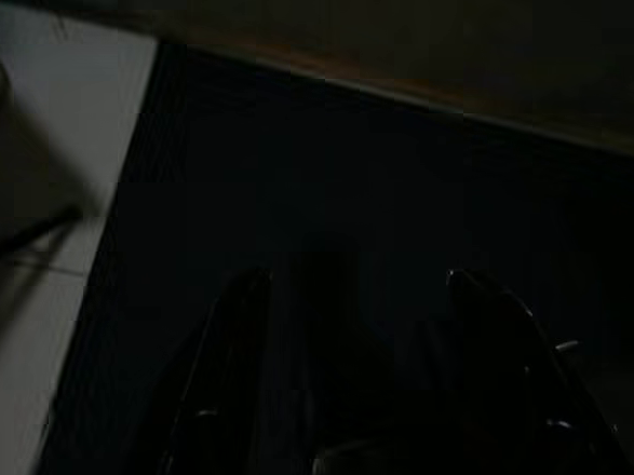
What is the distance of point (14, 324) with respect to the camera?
61.4cm

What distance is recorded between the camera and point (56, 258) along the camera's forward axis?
0.64 metres

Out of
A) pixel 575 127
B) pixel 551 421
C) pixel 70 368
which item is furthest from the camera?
pixel 575 127

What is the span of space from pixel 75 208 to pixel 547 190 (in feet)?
2.66

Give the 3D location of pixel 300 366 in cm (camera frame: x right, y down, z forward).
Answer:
(-2.4, 19.3, 66.0)

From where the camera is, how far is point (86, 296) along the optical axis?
626mm

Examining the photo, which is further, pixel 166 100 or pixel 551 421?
pixel 166 100

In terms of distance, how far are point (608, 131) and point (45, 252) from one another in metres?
0.99

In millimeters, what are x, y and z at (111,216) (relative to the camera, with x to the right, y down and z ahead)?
(-303, -31, 654)

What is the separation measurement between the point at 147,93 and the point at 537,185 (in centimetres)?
71.0

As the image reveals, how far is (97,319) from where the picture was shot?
63.1 centimetres

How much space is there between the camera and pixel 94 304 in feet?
2.08

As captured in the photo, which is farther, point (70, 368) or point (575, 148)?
point (575, 148)

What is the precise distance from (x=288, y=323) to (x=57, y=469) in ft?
1.17

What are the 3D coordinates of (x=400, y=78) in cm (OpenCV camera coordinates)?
(15.2, -29.0, 79.0)

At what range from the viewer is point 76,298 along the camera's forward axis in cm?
63.8

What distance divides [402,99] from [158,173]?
45.1 centimetres

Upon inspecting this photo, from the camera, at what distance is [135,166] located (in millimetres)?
679

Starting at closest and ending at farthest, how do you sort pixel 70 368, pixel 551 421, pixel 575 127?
pixel 551 421 → pixel 70 368 → pixel 575 127

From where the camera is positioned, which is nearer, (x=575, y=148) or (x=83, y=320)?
(x=83, y=320)

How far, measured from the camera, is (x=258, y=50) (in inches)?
29.34

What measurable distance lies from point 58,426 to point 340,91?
0.67m

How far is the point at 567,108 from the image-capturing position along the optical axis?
78.6 centimetres
